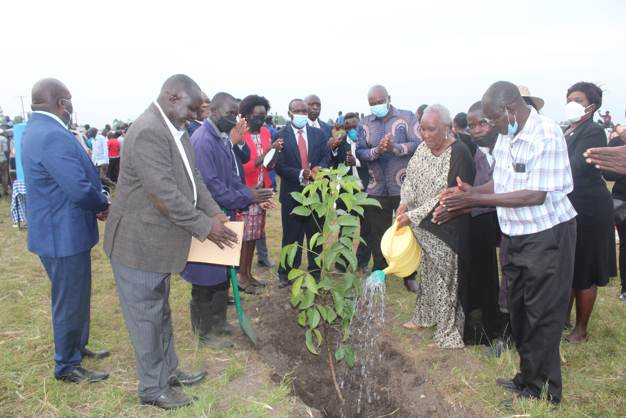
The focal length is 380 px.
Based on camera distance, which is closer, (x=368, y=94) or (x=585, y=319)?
(x=585, y=319)

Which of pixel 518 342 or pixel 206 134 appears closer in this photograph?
pixel 518 342

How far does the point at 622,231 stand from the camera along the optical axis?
162 inches

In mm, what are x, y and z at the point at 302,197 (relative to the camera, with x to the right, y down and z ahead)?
(-77, -89, 2848)

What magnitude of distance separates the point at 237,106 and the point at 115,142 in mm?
9314

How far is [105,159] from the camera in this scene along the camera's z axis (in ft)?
35.9

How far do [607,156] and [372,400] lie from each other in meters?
2.35

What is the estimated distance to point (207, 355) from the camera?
318 cm

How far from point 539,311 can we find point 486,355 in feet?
3.17

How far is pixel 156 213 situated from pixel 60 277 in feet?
3.12

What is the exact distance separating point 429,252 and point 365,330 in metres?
1.02

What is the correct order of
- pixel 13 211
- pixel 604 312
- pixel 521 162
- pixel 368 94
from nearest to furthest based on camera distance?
1. pixel 521 162
2. pixel 604 312
3. pixel 368 94
4. pixel 13 211

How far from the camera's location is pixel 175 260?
2.47 meters

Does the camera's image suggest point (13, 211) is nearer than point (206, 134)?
No

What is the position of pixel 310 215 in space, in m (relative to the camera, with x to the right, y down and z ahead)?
(-0.03, 0.08, 4.48)

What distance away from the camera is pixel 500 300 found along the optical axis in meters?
3.30

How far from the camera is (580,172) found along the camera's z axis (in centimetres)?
312

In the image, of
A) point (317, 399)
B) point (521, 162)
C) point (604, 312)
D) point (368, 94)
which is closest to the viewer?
point (521, 162)

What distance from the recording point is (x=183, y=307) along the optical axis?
405cm

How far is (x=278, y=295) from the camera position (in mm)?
4367

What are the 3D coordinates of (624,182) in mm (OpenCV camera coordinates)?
(3355, -286, 4078)

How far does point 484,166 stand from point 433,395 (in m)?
2.06

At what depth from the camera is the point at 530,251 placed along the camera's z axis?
238cm
